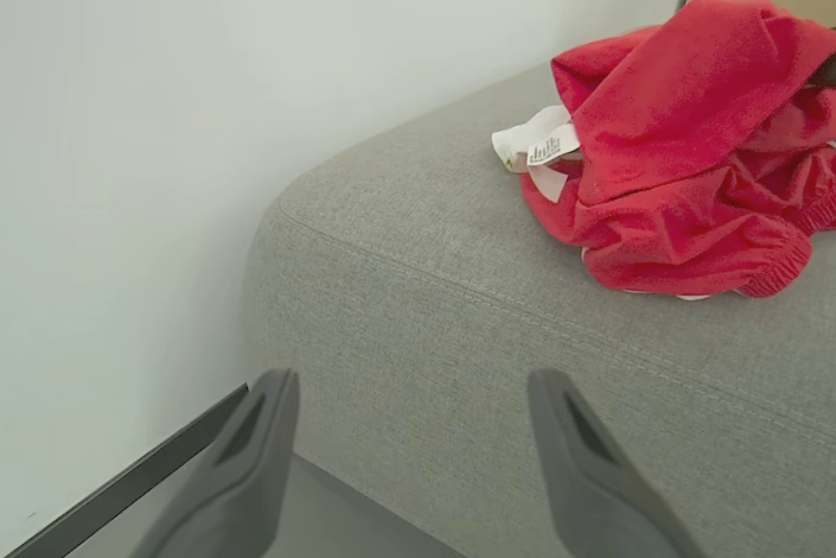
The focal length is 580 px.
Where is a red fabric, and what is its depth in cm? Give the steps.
Location: (707, 185)
Edges: (701, 294), (729, 0)
Span in the image = √((729 − 701)² + (294 − 0)²) = 295 px
True span ≈ 14.9 cm
Distance from the camera = focal length × true span / span in the image = 580 × 14.9 / 295 = 29.3 cm
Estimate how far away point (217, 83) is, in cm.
51.6
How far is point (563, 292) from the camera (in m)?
0.36
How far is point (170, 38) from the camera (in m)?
0.46
